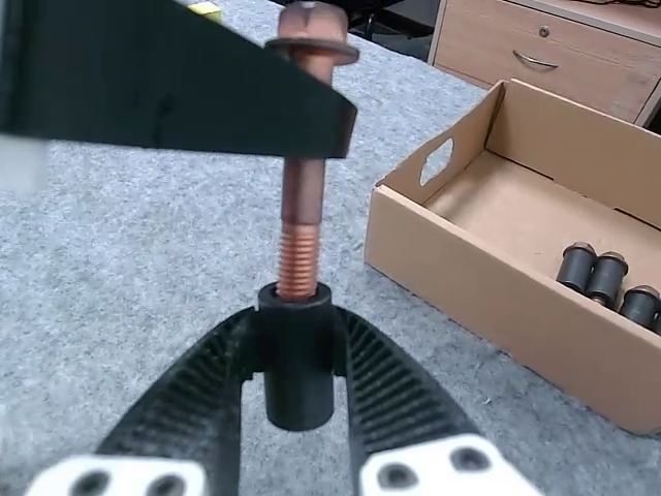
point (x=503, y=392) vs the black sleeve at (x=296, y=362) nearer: black sleeve at (x=296, y=362)
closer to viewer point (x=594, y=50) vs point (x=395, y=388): point (x=395, y=388)
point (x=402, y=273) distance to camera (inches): 11.5
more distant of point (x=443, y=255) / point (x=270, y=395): point (x=443, y=255)
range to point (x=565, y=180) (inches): 14.5
